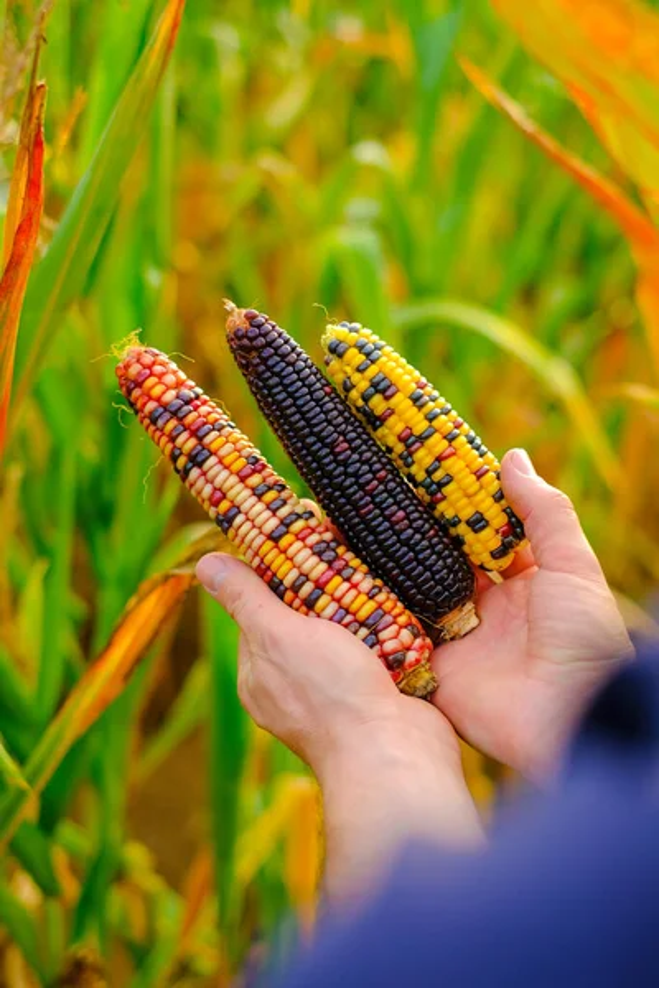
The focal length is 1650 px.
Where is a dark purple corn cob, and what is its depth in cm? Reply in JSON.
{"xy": [353, 476], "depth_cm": 67.7}
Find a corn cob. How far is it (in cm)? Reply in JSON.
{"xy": [269, 517], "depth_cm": 66.1}
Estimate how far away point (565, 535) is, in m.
0.668
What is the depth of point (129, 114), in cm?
64.8
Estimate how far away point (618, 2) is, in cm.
67.0
